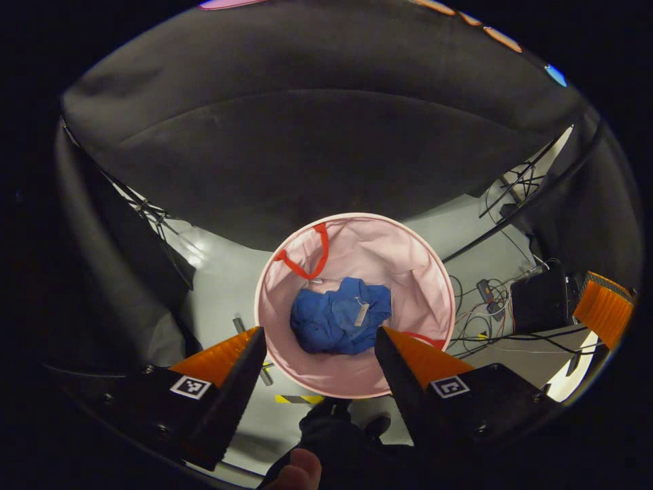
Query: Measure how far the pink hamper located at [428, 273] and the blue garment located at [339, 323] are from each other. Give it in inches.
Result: 12.9
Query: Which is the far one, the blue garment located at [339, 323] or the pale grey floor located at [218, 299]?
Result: pale grey floor
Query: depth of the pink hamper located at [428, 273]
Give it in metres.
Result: 0.411
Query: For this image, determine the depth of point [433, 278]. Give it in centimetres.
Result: 40.0
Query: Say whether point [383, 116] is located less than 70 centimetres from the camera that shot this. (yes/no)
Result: Yes
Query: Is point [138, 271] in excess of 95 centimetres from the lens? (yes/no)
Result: No
